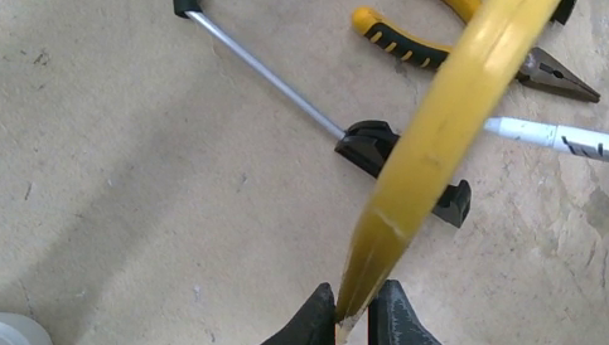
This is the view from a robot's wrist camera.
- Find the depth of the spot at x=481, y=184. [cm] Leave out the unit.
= 28.8
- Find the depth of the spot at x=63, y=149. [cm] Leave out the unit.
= 24.0
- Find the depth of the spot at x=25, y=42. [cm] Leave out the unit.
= 24.4
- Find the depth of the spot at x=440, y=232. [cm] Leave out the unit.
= 27.7
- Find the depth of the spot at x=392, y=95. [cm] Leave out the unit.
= 28.3
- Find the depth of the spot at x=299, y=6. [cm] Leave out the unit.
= 27.8
